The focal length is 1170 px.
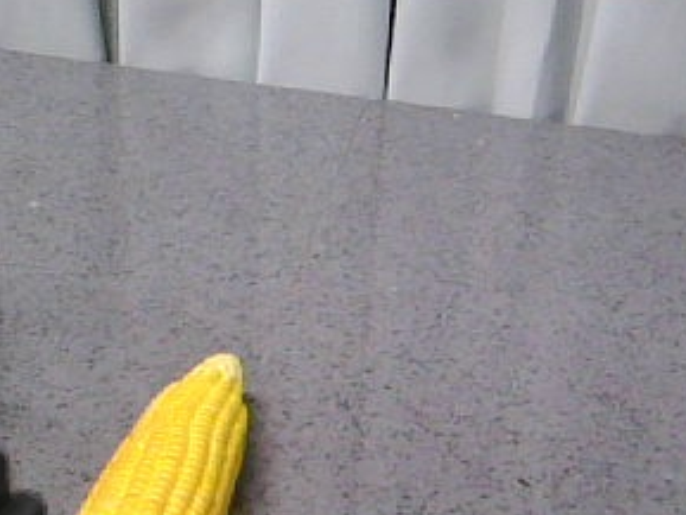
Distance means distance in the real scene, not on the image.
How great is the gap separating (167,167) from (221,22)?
5.84 inches

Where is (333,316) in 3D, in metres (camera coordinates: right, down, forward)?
(-0.005, 0.029, 0.576)

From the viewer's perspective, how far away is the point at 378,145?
73.4cm

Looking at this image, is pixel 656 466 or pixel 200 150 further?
pixel 200 150

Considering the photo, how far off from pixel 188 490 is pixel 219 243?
0.772 feet

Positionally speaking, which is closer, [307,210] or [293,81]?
[307,210]

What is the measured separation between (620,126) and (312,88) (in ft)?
0.693

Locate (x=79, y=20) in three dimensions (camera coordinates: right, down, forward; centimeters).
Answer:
(-18.1, -16.4, 80.4)

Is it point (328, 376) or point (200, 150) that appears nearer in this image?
point (328, 376)

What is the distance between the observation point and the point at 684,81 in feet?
2.462

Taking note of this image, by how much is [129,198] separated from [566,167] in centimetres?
27.0

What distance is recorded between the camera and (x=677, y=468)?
49.8 centimetres

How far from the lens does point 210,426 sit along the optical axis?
1.449 feet

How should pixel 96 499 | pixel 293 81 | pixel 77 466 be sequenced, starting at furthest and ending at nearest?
pixel 293 81 → pixel 77 466 → pixel 96 499

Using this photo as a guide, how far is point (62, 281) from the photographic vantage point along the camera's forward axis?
59.0 centimetres

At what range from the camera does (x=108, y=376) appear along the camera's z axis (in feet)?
1.735

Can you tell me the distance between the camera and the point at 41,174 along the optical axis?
679 millimetres

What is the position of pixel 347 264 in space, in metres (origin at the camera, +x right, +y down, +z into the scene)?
(0.003, 0.004, 0.618)

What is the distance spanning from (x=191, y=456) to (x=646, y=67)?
0.455 meters

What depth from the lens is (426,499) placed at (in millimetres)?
473

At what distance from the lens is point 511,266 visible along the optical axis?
0.625m

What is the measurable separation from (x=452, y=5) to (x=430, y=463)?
36.3 cm

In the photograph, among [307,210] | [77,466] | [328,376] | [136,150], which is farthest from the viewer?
[136,150]
